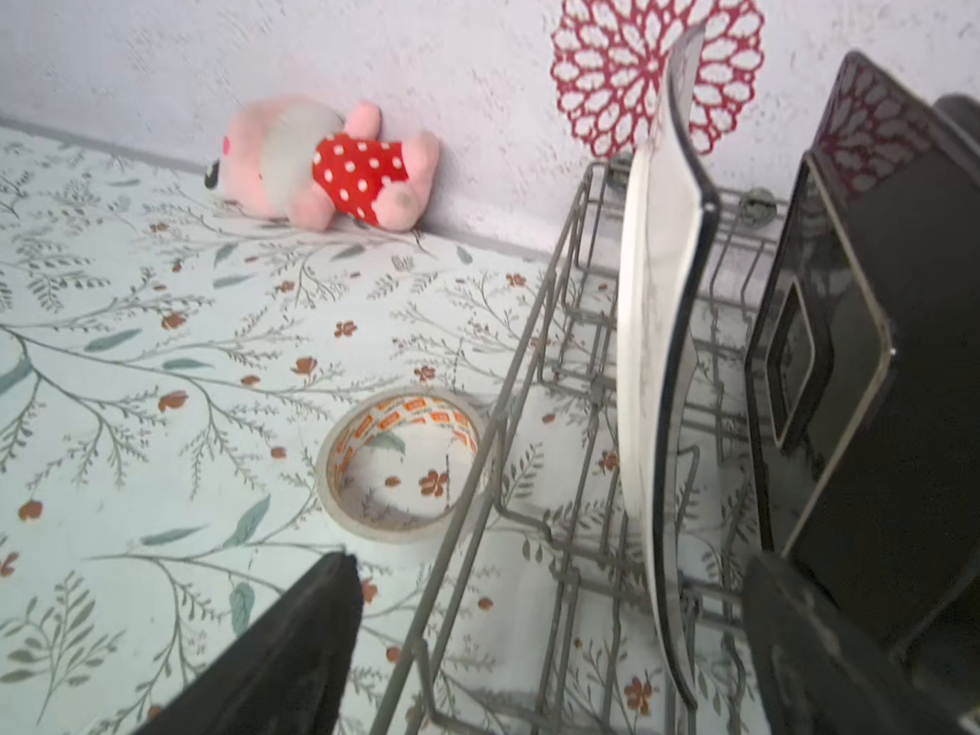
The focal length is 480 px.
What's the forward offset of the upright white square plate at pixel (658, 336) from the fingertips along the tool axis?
2.7 cm
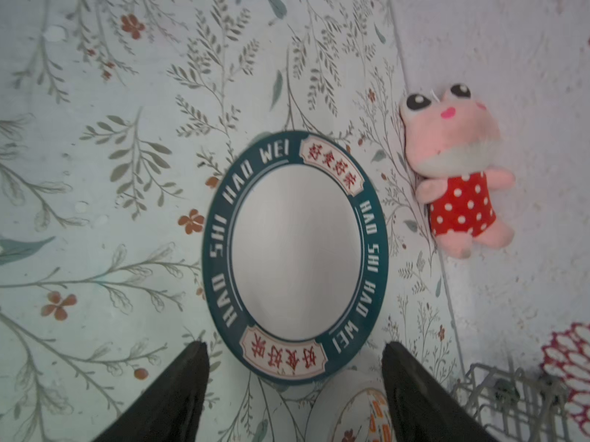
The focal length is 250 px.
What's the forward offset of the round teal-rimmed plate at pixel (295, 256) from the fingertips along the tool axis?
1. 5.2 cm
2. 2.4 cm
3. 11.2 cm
3
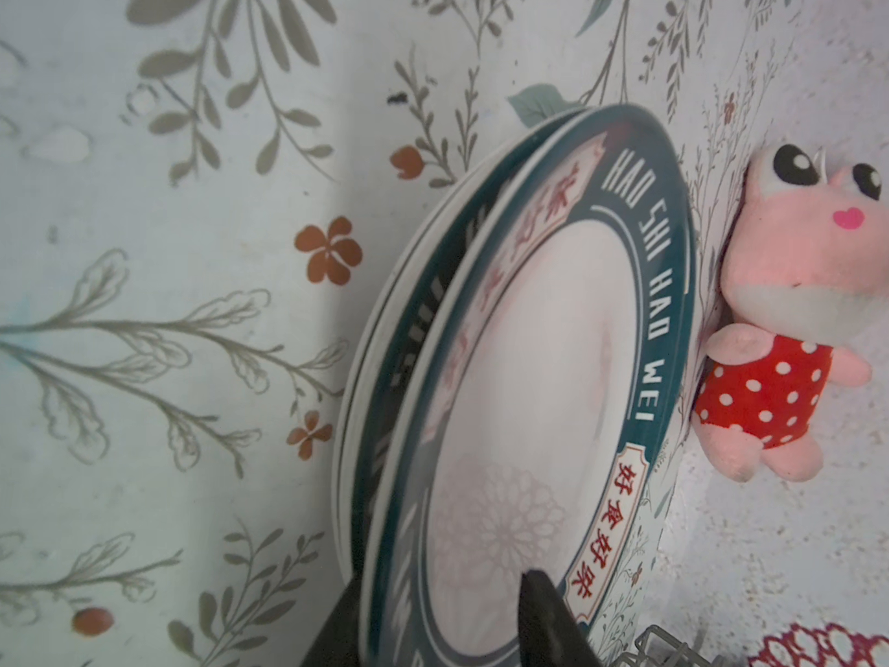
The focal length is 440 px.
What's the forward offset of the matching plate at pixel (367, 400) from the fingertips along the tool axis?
1.3 cm
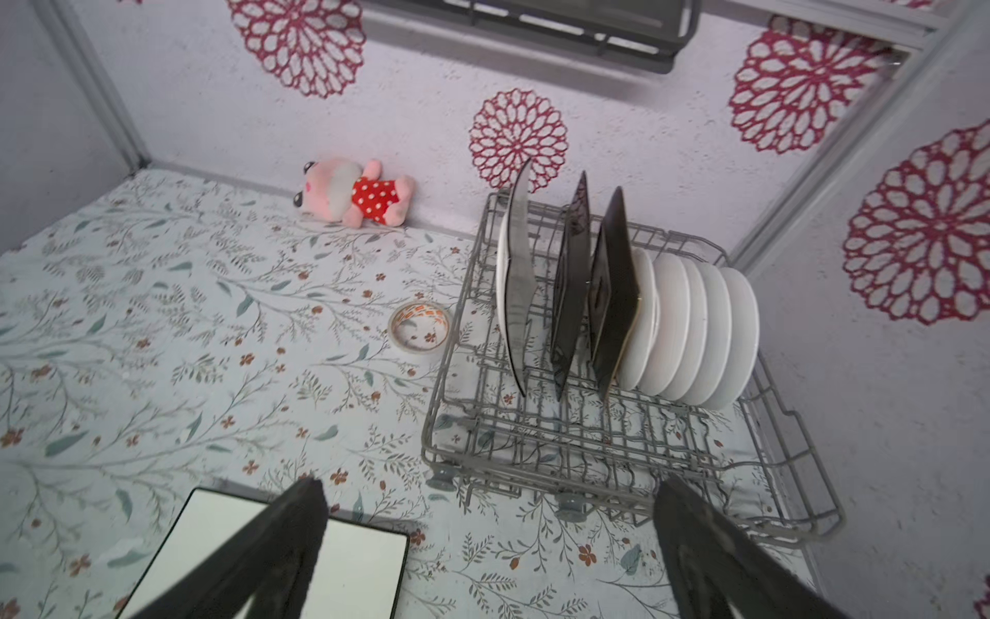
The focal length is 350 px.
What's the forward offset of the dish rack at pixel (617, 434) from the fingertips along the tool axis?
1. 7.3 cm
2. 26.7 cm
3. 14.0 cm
2
